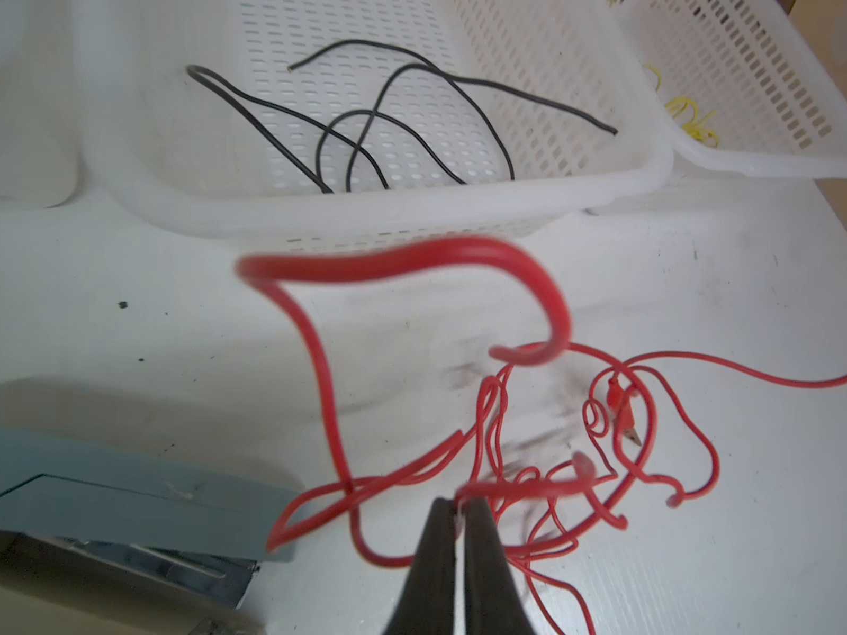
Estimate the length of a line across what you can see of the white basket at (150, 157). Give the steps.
Physical span ≈ 25.2 cm
Opposite edges: (83, 125), (648, 125)
Span in the image = 648 − 83 = 565 px
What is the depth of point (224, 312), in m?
0.202
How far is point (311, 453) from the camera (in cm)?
19.0
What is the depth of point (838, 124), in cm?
30.9
